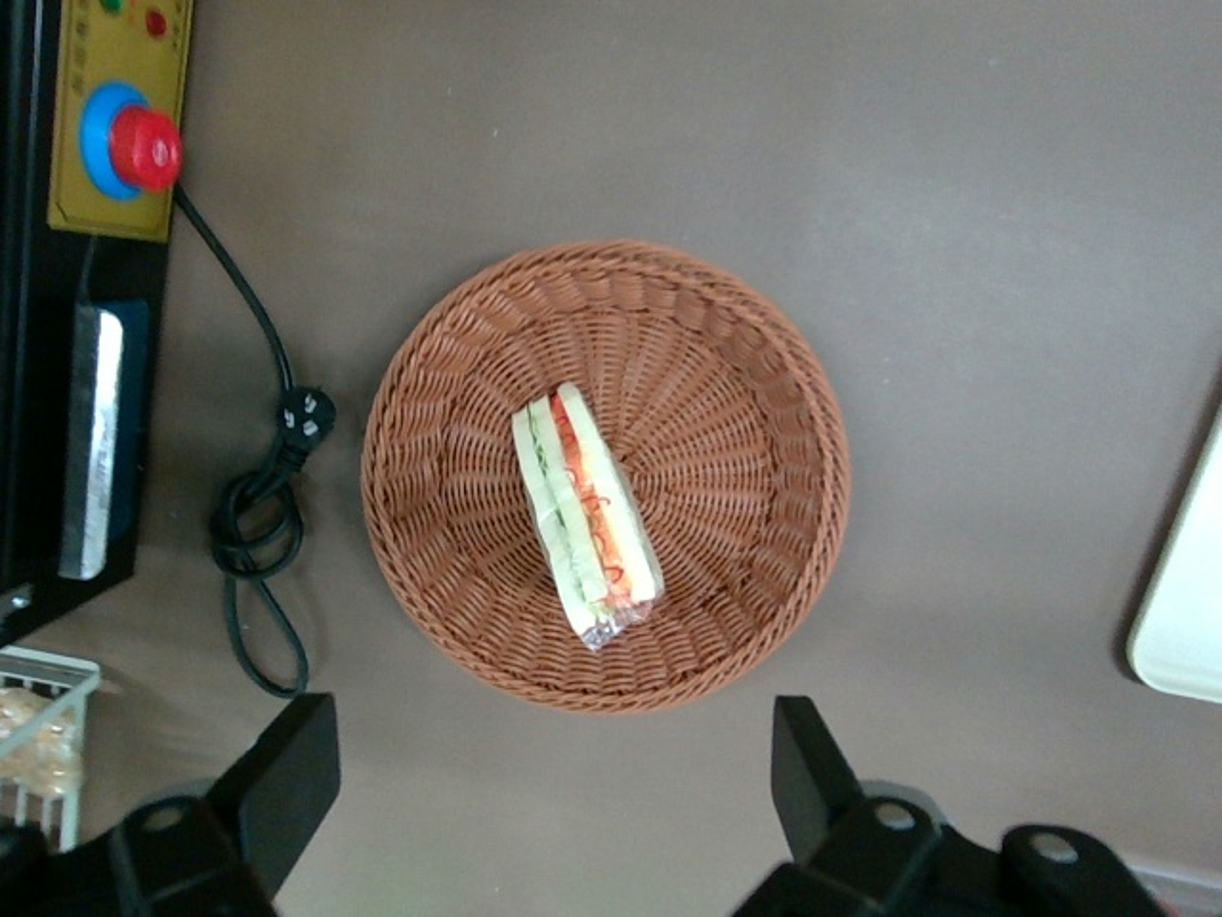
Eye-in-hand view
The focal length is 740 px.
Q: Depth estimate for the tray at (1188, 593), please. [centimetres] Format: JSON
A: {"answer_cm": 50.7}
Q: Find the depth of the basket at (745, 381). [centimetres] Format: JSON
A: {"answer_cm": 46.9}
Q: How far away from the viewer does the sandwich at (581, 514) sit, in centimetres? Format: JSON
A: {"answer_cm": 41.1}
